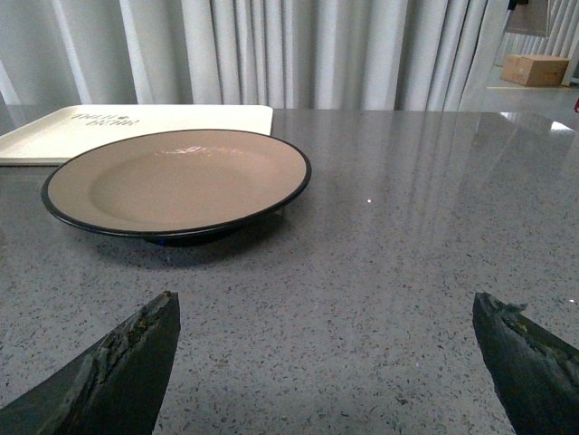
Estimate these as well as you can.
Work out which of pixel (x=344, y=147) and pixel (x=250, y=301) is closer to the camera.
Pixel (x=250, y=301)
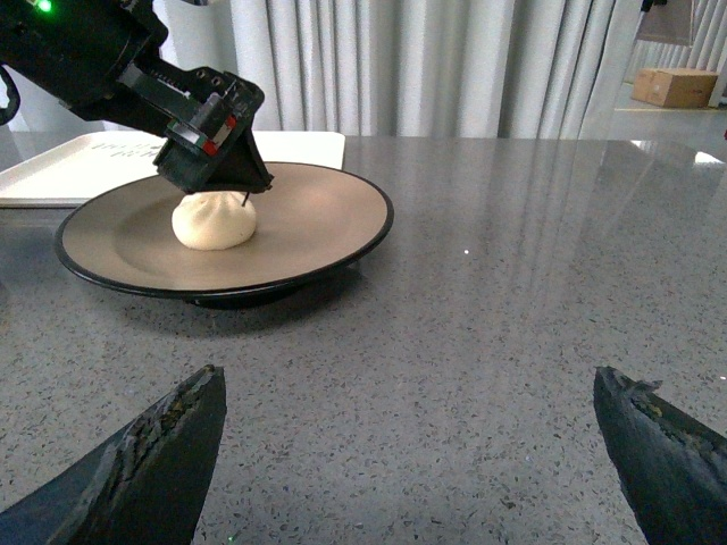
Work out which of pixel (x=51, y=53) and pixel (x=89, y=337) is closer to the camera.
Pixel (x=51, y=53)
